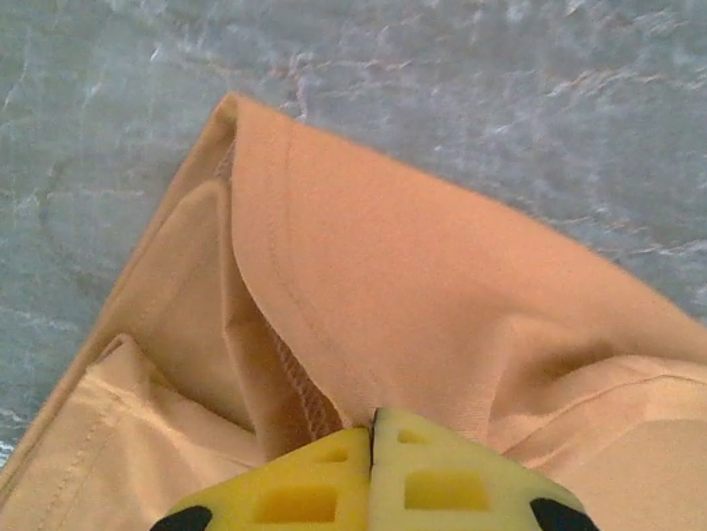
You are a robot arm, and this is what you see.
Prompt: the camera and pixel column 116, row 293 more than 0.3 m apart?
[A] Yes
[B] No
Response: B

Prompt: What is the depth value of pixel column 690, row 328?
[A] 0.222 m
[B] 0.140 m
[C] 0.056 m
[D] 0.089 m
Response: A

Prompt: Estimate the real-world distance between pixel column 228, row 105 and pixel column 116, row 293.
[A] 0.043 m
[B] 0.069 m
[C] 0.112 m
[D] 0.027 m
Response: B

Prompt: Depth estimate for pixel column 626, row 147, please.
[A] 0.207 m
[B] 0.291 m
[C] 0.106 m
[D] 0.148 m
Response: A

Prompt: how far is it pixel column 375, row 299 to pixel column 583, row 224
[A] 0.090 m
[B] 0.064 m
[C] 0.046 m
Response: A

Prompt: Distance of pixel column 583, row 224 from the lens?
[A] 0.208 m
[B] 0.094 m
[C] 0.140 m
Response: A

